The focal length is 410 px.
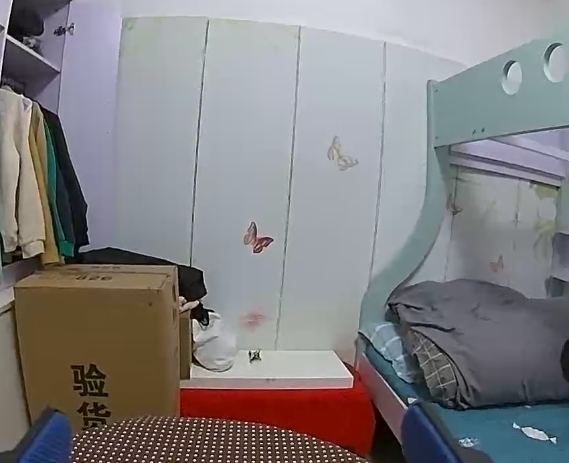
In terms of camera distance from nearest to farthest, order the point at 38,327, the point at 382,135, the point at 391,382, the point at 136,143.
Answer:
the point at 38,327
the point at 391,382
the point at 136,143
the point at 382,135

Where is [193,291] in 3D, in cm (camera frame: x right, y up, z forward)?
(-34.8, -23.0, 154.6)

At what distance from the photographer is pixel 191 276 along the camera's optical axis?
1564 millimetres

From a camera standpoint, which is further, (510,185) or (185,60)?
(510,185)

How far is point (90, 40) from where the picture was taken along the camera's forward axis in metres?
1.495

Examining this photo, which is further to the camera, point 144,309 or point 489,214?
point 489,214

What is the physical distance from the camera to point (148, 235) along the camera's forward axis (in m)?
1.675

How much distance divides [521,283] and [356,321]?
3.187 feet

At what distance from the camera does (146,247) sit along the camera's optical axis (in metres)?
1.677

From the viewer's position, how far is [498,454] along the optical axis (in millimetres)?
936

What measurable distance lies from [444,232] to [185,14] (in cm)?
153.8

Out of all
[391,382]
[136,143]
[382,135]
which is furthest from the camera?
[382,135]

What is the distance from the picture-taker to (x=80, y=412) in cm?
98.6

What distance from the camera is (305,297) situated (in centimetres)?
179.9

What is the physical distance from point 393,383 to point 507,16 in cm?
204.7

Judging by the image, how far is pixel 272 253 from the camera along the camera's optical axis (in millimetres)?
1763

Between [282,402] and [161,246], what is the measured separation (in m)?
0.813

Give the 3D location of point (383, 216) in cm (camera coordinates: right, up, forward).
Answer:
(44.6, 7.3, 181.6)

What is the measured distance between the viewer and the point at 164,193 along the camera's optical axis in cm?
167.2

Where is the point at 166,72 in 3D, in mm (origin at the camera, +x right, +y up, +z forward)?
(-483, 699, 1635)

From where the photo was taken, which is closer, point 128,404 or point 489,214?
point 128,404

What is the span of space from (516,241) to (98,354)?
1976 millimetres

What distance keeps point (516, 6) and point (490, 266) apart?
1532mm
